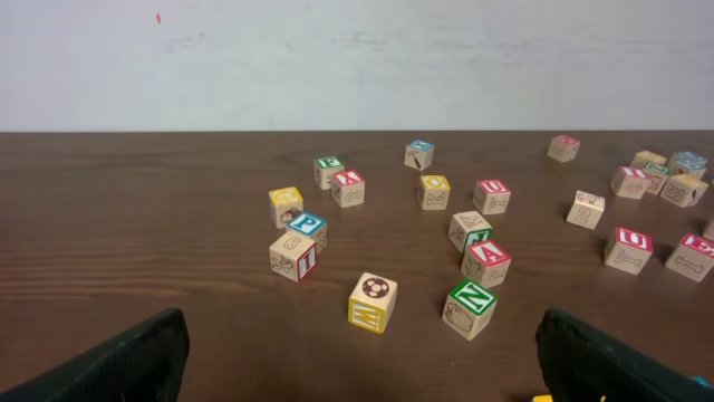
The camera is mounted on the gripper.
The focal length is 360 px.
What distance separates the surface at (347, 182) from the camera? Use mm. about 415 millimetres
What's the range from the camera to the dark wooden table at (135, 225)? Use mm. about 382 millimetres
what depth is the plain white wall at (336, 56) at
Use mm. about 550 millimetres
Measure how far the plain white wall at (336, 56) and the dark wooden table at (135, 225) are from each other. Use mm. about 360 millimetres
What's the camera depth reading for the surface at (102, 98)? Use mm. about 542 millimetres
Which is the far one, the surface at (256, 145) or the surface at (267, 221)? the surface at (256, 145)
